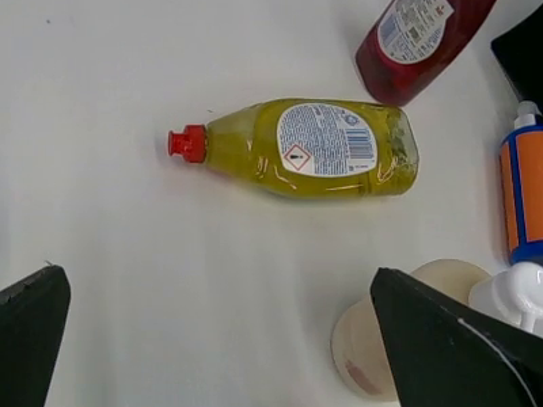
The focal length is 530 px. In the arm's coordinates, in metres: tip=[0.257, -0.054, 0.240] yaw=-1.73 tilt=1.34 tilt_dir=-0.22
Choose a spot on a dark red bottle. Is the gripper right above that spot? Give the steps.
Dark red bottle: at (443, 3)
Spot straight below the gripper: (133, 396)
Gap right in the picture ~ 0.211 m
Gap up in the picture ~ 0.303 m
Picture right, in the arm's axes = (cos(yaw), sin(yaw)) = (cos(-1.73), sin(-1.73)) = (-0.159, -0.987)
Picture up, in the arm's axes = (-sin(yaw), cos(yaw)) = (0.987, -0.159)
Move = gap right * picture right + gap up * picture up = 0.211 * (-0.159, -0.987) + 0.303 * (0.987, -0.159) = (0.266, -0.256) m
Target = tip + move = (0.257, -0.054) + (0.266, -0.256) = (0.523, -0.310) m
Length of the move = sqrt(0.266**2 + (-0.256)**2) = 0.369 m
Lined up (within 0.02 m)? 0.369 >= 0.02, so no
